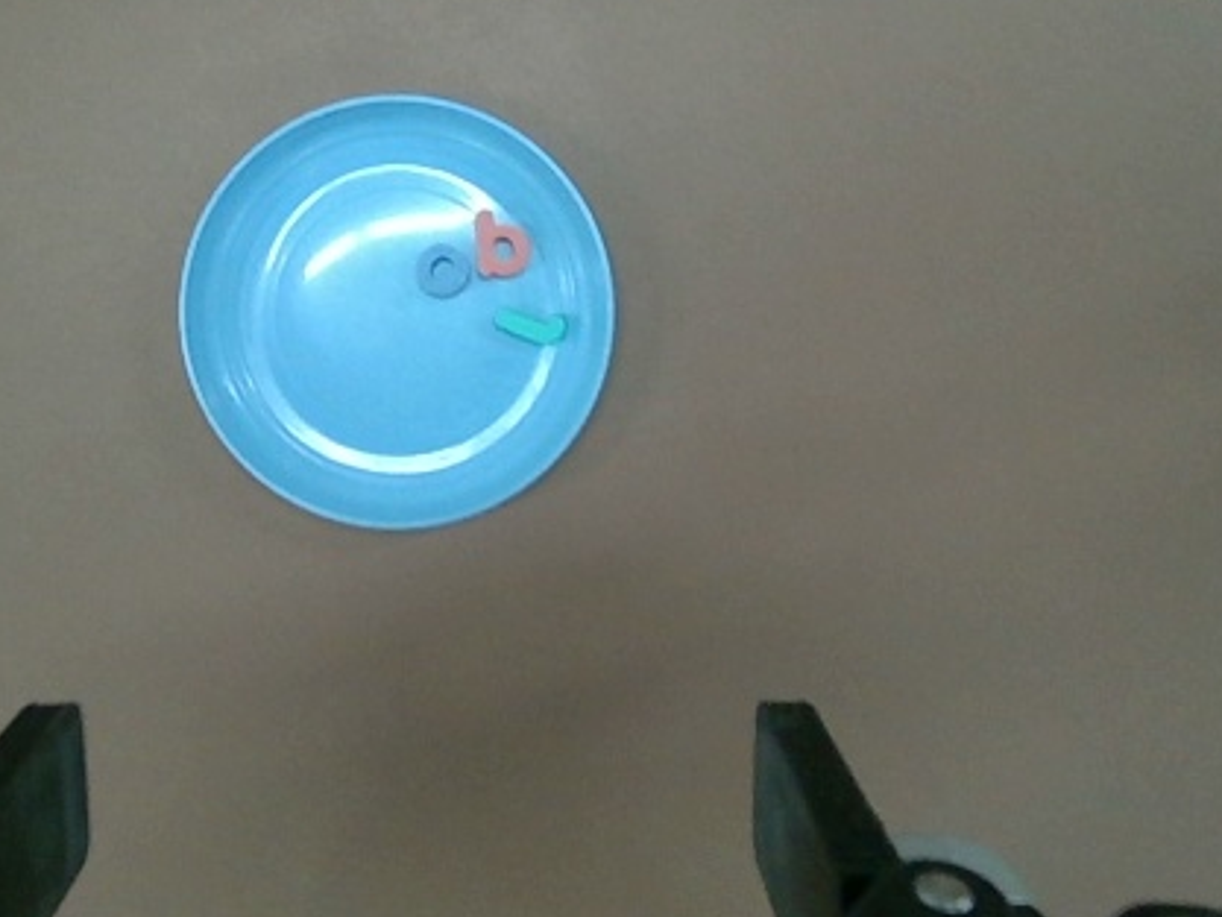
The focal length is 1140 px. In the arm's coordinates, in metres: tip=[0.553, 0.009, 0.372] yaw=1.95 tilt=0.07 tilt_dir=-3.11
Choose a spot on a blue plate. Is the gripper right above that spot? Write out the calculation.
Blue plate: pixel (385, 370)
Spot straight below the gripper: (458, 408)
Gap right in the image ≈ -0.034 m
Gap up in the image ≈ 0.019 m
Image right, in the arm's axes = (cos(yaw), sin(yaw)) = (cos(1.95), sin(1.95)) = (-0.370, 0.929)
Image up, in the arm's axes = (-sin(yaw), cos(yaw)) = (-0.929, -0.370)
Move = gap right · image right + gap up · image up = -0.034 · (-0.370, 0.929) + 0.019 · (-0.929, -0.370) = (-0.005, -0.039) m
New position = tip + move = (0.553, 0.009) + (-0.005, -0.039) = (0.548, -0.030) m
Distance to move = √((-0.005)² + (-0.039)²) = 0.039 m
Lined up (within 0.02 m)? 0.039 ≥ 0.02, so no
